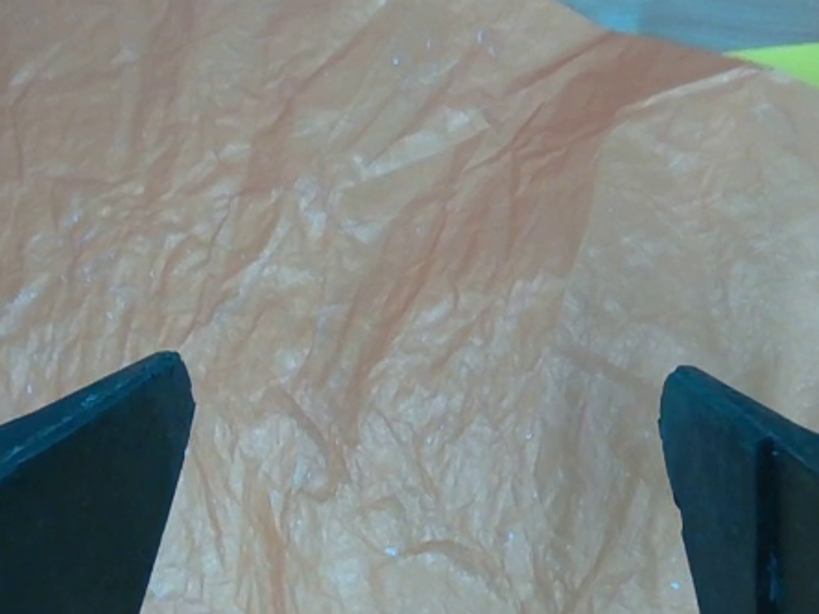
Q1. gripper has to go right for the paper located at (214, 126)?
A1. No

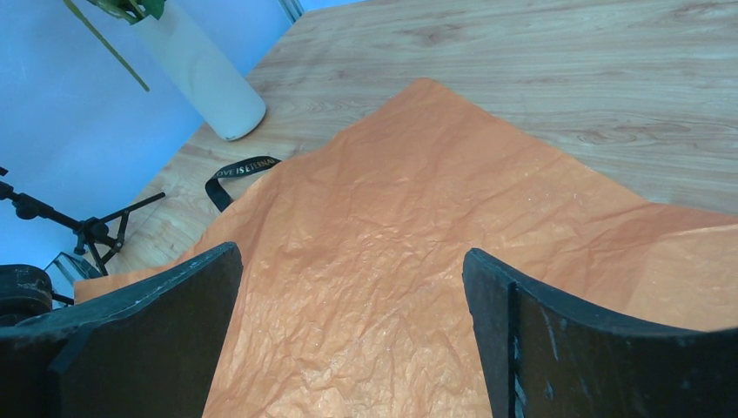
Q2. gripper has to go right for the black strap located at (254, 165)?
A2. No

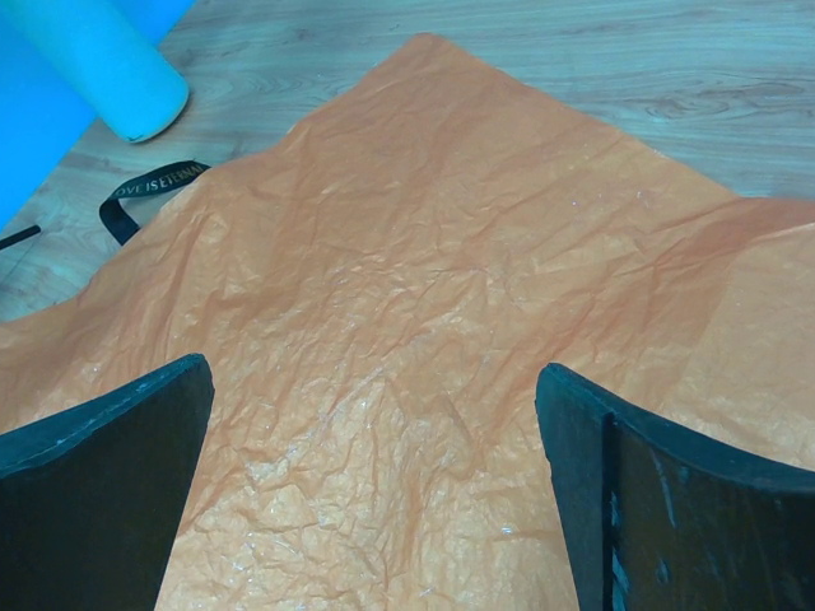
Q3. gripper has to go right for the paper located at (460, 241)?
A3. Yes

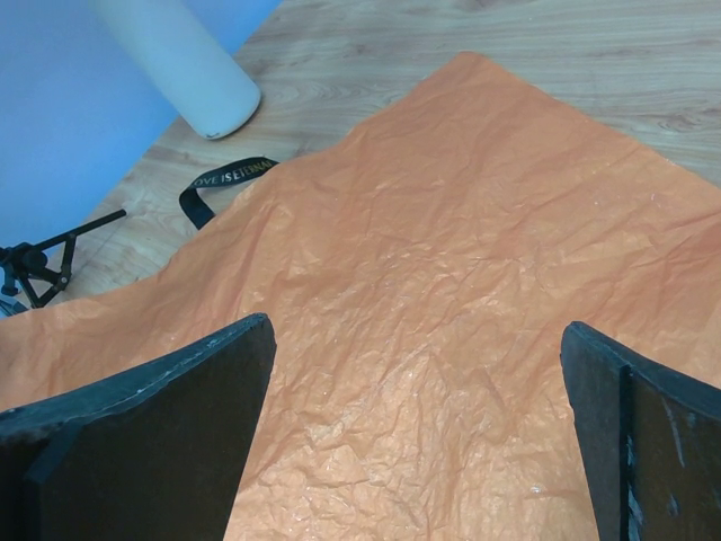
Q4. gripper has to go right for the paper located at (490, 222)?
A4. Yes

